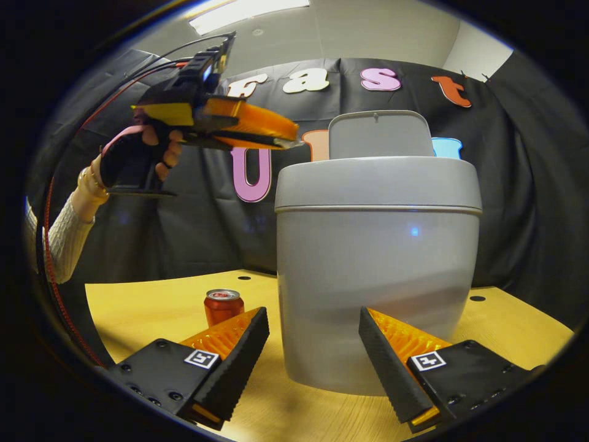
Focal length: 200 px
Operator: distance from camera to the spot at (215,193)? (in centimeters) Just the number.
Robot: 86.2
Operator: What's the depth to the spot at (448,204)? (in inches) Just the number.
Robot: 4.3
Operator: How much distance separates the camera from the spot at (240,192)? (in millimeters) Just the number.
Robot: 807
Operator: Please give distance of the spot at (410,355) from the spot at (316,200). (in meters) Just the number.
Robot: 0.138
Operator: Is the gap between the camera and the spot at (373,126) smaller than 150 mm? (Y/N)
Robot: N
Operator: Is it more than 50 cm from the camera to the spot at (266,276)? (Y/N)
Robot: Y
